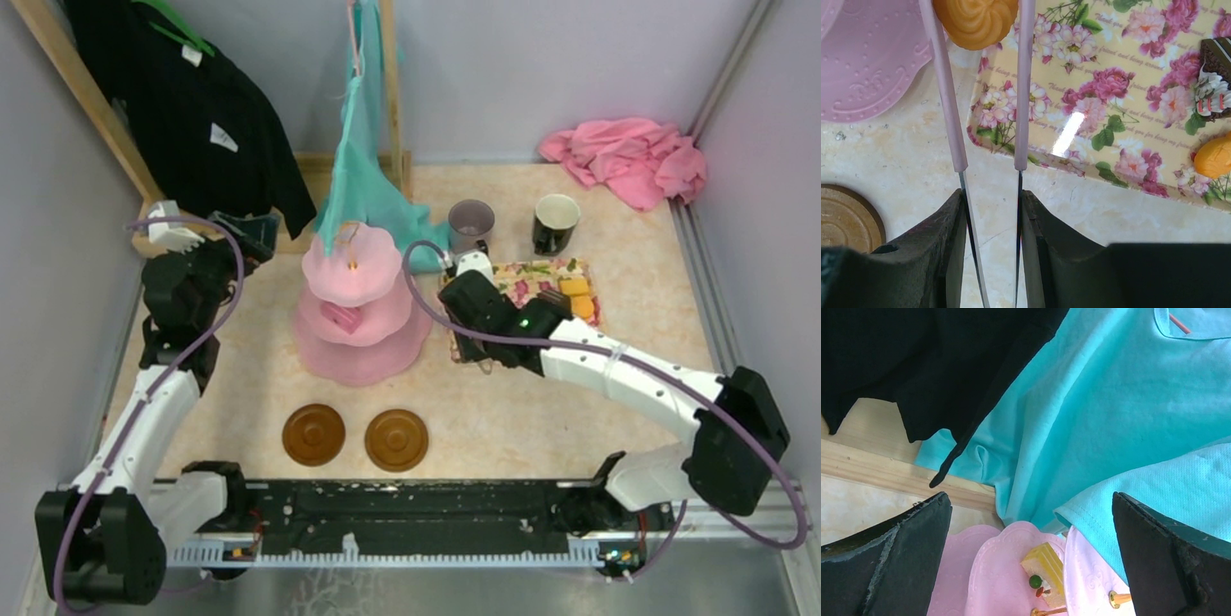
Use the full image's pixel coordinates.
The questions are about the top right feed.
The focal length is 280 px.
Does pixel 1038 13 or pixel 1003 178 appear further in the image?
pixel 1003 178

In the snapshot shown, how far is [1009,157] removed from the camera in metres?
0.247

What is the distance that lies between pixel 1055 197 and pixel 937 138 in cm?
12.7

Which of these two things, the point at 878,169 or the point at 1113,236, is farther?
the point at 1113,236

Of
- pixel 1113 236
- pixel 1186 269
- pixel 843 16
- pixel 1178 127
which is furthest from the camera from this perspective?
pixel 1113 236

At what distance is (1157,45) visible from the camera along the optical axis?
0.834ft

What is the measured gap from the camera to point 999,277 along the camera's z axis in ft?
0.937

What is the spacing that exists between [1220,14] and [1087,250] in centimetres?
28.2

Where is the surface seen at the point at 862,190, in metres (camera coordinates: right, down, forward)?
(-0.158, 0.035, 0.253)

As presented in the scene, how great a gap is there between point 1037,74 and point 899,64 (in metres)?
0.120

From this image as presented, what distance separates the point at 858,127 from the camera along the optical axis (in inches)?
9.55

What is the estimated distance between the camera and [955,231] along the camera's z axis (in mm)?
87

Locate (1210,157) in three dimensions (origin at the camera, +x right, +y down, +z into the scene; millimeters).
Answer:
(165, 3, 261)

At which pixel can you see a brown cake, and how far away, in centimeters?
(1228,77), 23.5 centimeters

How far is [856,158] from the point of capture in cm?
24.7

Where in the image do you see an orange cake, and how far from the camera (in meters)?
(975, 22), 0.122 meters

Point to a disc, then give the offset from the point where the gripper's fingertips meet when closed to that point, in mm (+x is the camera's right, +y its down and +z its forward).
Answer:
(824,219), offset (-176, 41, 99)

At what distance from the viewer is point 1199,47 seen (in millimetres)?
259

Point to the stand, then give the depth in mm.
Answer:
(829, 71), 226 mm

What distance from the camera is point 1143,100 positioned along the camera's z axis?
26.2 centimetres

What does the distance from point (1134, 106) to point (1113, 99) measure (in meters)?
0.021
